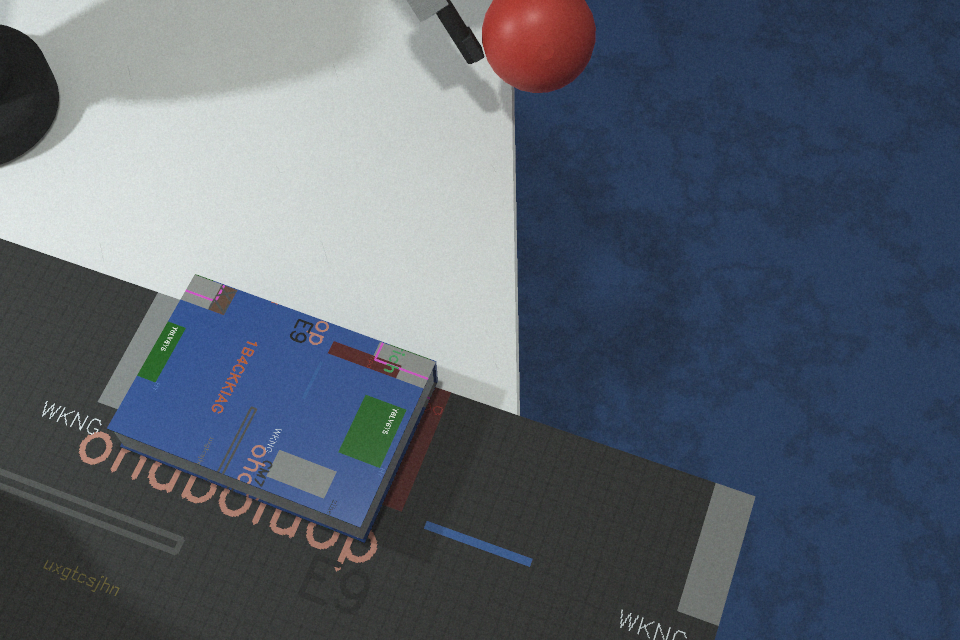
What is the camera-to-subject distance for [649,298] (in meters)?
1.747

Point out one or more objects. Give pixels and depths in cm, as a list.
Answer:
- book [277, 406]: 78.8 cm

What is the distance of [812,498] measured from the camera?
5.298 ft

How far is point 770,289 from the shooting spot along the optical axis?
5.751 feet

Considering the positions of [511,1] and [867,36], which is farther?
[867,36]

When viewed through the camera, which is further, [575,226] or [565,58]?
[575,226]

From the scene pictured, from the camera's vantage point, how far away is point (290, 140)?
3.023 feet

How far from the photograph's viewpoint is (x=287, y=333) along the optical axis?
2.662ft

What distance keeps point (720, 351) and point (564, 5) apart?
0.964 m

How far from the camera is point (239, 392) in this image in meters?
0.793

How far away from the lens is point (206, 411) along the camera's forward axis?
2.582ft

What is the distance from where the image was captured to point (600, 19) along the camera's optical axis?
77.63 inches

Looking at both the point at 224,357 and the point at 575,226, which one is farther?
the point at 575,226

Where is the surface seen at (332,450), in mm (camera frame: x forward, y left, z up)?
(775, 92, -81)

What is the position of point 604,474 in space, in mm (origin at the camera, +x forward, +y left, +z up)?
(801, -80, -99)

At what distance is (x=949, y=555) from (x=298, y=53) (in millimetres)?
1085

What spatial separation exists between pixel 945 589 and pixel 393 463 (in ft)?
3.370

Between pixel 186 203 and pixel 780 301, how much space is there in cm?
105.8
